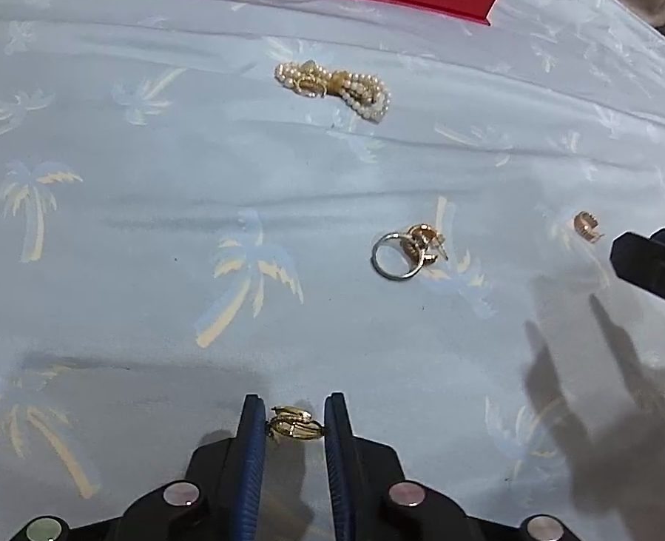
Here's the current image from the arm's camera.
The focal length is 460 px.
Query: Going by depth from the camera, is the spot at pixel 106,79 the nearer one relative to the gold earring at 291,425? (Y/N)
Result: N.
Query: Quick one: the pale blue palm-print sheet at 12,268 nearer the lens than the spot at pixel 27,64? (Y/N)
Result: Y.
Query: Which is closer: the spot at pixel 463,248, the spot at pixel 611,169?
Result: The spot at pixel 463,248.
